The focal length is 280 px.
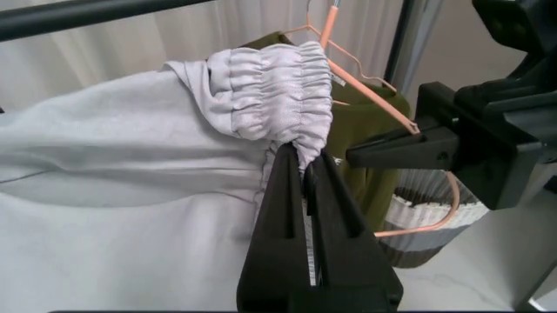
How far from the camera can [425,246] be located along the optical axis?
3.471 feet

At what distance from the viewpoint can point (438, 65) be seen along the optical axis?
1.594m

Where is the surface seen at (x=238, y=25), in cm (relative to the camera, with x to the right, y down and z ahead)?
(-14.4, -50.2, 105.8)

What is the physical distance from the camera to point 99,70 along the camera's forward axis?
0.905 m

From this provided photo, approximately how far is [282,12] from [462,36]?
94.4cm

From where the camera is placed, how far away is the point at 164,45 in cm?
96.6

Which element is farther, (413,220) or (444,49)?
(444,49)

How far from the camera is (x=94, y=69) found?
0.896m

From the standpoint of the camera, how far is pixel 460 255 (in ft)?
4.043

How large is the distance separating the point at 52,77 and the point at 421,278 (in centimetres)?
153.0

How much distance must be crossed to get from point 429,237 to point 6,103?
4.742 ft

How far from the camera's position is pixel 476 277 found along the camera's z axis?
1165 millimetres

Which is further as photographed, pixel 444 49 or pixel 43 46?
pixel 444 49

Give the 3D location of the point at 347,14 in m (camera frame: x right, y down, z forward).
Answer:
(0.347, -0.707, 1.370)

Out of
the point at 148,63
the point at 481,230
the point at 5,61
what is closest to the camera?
the point at 5,61

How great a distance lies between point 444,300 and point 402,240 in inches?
13.40

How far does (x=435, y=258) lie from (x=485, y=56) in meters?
0.979

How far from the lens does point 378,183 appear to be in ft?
1.907

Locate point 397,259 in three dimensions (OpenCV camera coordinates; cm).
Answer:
(48.4, 40.8, 112.5)

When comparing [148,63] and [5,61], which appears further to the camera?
[148,63]

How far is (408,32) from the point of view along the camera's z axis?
1390mm

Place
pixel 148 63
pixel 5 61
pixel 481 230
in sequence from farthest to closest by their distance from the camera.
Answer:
pixel 481 230
pixel 148 63
pixel 5 61

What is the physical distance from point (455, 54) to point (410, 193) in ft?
2.637
